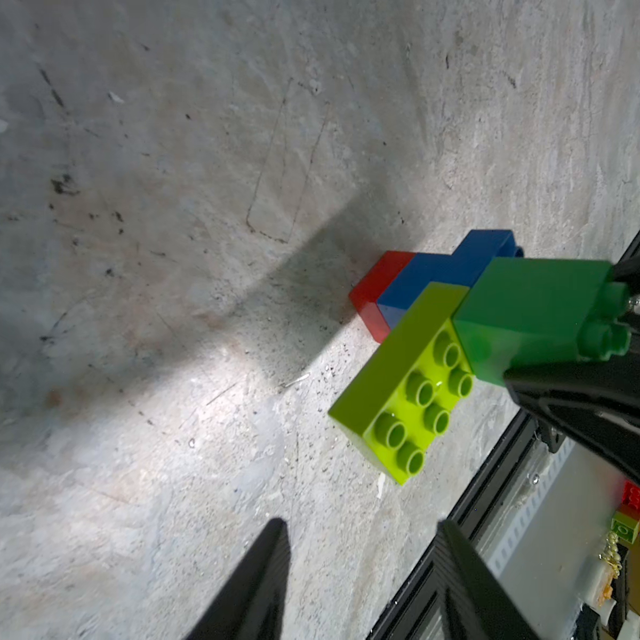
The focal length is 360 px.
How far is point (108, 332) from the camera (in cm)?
11.3
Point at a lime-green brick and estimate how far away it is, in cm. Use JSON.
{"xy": [391, 409], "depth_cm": 11.8}
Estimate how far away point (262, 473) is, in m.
0.157
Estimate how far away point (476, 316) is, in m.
0.121
